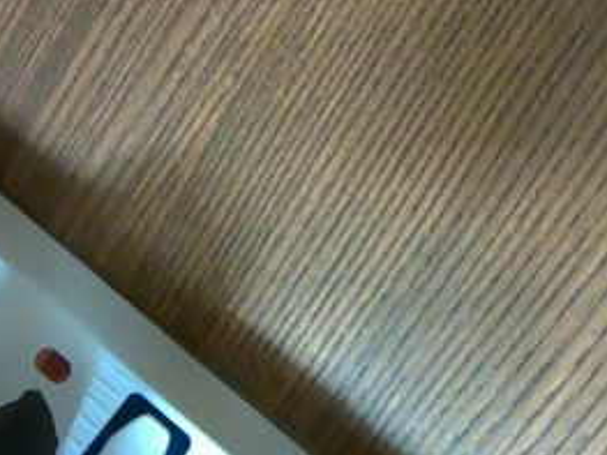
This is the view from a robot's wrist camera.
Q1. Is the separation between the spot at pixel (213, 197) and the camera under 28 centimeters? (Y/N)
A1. Y

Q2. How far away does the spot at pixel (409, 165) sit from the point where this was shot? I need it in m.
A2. 0.143

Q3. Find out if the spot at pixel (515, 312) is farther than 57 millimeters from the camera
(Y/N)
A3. Y

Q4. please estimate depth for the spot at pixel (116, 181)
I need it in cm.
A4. 16.8

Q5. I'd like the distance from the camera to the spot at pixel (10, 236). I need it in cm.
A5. 16.6

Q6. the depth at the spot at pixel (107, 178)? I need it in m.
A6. 0.169

